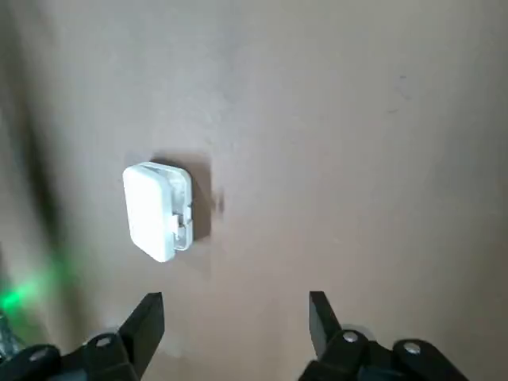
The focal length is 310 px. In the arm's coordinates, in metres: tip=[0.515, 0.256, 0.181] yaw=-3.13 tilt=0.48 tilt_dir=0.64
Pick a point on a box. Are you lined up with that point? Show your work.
Box: pixel (157, 209)
Spot straight below the gripper: (317, 181)
Error right in the picture ≈ -0.167 m
Error up in the picture ≈ -0.040 m
Picture right, in the arm's axes = (cos(yaw), sin(yaw)) = (cos(-3.13), sin(-3.13)) = (-1.000, -0.012)
Picture up, in the arm's axes = (-sin(yaw), cos(yaw)) = (0.012, -1.000)
Move = error right × picture right + error up × picture up = -0.167 × (-1.000, -0.012) + (-0.040) × (0.012, -1.000) = (0.167, 0.042) m
Goal = tip + move = (0.515, 0.256) + (0.167, 0.042) = (0.682, 0.298) m
Length of the move = √(0.167² + 0.042²) = 0.172 m
Lined up (within 0.02 m)? 0.172 ≥ 0.02, so no
